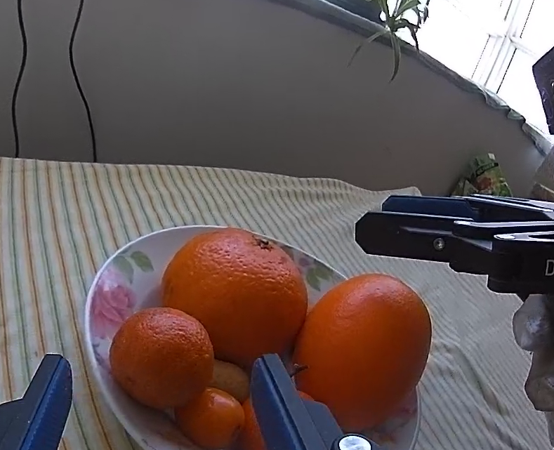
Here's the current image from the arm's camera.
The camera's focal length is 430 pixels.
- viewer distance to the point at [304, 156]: 66 cm.
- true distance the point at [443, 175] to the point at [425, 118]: 18 cm.
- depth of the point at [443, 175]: 89 cm.
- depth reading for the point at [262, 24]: 50 cm.
